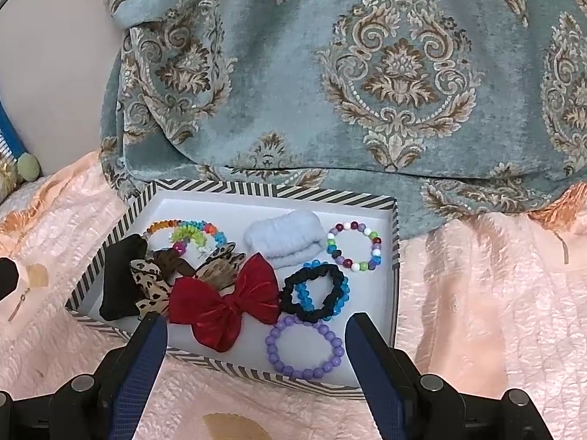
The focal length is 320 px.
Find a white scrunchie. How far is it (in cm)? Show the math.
Pixel: (285, 239)
Opposite edges: (249, 251), (324, 230)
Size in pixels = √((324 - 249)² + (251 - 230)²) = 78 px
Physical size ≈ 8.1 cm
Depth = focal length × physical size / size in pixels = 320 × 8.1 / 78 = 33.2 cm
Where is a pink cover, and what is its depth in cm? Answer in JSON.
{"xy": [509, 309], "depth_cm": 25.3}
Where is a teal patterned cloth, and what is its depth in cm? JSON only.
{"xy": [326, 38], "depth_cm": 34.9}
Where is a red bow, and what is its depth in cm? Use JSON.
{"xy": [227, 304], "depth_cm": 29.9}
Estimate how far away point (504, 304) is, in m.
0.259
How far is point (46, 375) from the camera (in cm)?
27.6
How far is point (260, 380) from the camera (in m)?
0.251
